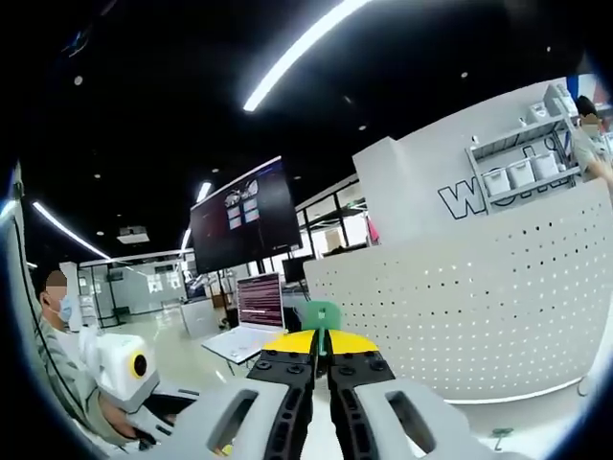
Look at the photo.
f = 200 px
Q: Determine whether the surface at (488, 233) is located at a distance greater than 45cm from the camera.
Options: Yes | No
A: No
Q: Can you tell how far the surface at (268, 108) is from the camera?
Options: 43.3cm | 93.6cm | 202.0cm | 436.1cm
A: 202.0cm
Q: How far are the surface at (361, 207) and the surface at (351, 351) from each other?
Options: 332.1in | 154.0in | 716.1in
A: 154.0in
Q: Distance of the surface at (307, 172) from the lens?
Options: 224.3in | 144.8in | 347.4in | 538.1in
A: 144.8in
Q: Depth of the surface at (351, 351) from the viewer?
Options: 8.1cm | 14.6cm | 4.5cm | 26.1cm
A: 8.1cm
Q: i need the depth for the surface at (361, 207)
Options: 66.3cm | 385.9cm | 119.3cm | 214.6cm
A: 385.9cm
